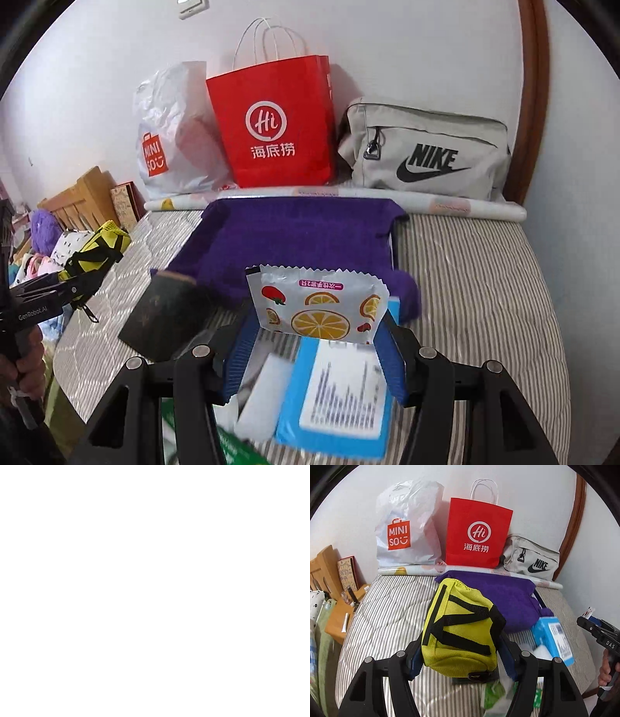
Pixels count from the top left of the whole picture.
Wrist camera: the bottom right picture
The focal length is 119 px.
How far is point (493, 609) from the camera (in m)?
0.106
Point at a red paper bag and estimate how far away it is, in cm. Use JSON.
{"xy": [476, 533], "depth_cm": 37.8}
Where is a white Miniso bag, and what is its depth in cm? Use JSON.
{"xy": [405, 529], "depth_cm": 28.5}
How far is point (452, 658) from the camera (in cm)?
8.1
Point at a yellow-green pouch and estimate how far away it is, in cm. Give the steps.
Position in the image: (457, 630)
Edge pixels: (424, 623), (499, 637)
Apparent span = √((499 − 424)² + (637 − 623)²) = 76 px
Real span ≈ 6.5 cm
Depth = focal length × real span ÷ apparent span = 119 × 6.5 ÷ 76 = 10.2 cm
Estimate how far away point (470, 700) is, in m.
0.170
